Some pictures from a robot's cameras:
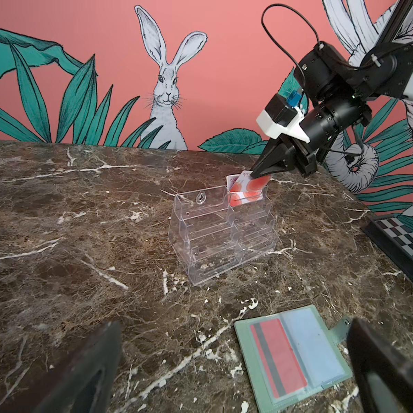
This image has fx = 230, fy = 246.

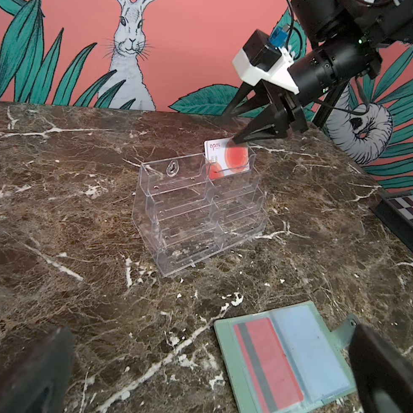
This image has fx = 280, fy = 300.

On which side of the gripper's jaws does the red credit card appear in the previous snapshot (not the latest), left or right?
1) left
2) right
2
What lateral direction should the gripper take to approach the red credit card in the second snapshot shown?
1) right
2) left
1
